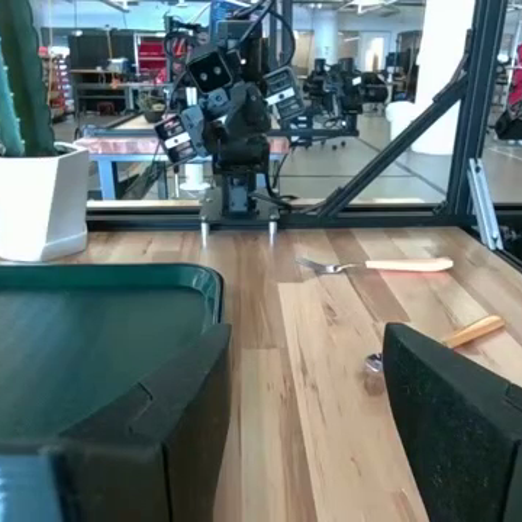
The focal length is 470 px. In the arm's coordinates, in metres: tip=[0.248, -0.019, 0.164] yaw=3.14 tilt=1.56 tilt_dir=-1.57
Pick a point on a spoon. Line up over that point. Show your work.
Spoon: pixel (464, 335)
Where the gripper would land: below the image
Gap right in the image ≈ 0.175 m
Gap up in the image ≈ 0.304 m
Image right, in the arm's axes = (cos(yaw), sin(yaw)) = (cos(3.14), sin(3.14)) = (-1.000, 0.002)
Image up, in the arm's axes = (-sin(yaw), cos(yaw)) = (-0.002, -1.000)
Move = gap right × image right + gap up × image up = 0.175 × (-1.000, 0.002) + 0.304 × (-0.002, -1.000) = (-0.176, -0.304) m
Target = tip + move = (0.248, -0.019) + (-0.176, -0.304) = (0.072, -0.323) m
Distance to move = √((-0.176)² + (-0.304)²) = 0.351 m
Lined up to begin with (within 0.02 m)? 0.351 ≥ 0.02, so no
